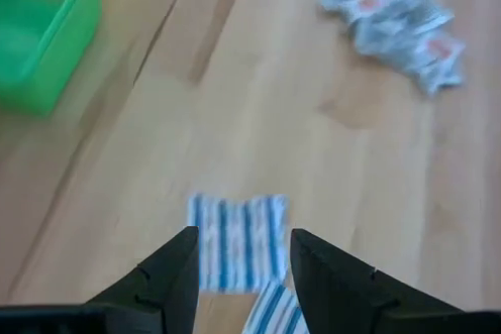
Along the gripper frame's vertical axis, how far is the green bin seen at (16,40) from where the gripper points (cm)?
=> Up 7.3cm.
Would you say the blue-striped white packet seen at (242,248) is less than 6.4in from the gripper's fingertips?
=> Yes.
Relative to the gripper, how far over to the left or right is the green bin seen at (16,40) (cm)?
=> Left 15.6cm.
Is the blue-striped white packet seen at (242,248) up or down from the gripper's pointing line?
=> Down.
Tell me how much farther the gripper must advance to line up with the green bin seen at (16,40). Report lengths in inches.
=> 6.2in.
